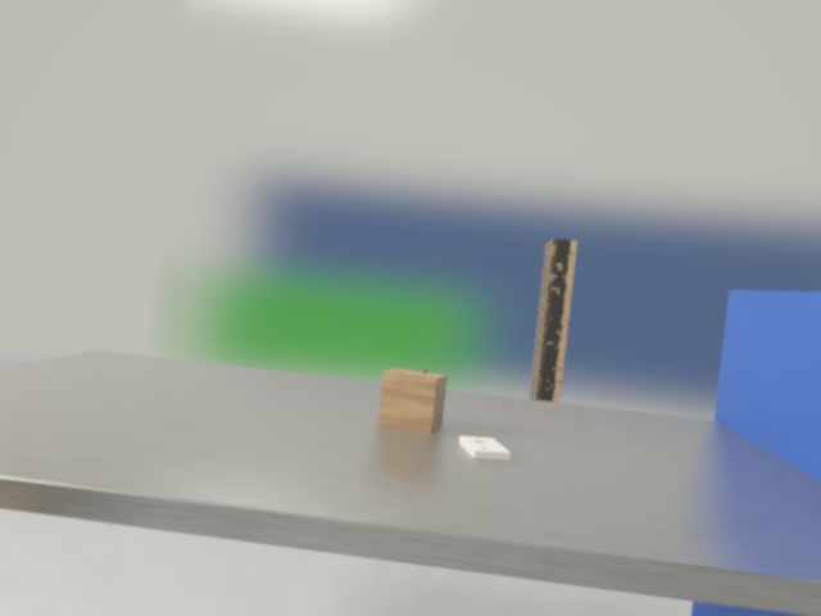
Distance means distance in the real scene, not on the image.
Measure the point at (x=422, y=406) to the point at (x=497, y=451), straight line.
14.8 centimetres.
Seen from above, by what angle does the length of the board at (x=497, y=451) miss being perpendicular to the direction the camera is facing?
80°.
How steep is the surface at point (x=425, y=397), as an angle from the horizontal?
90°.
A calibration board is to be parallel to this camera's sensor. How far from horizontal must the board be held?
88°.
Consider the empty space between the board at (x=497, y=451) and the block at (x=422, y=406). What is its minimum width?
5.3 centimetres.
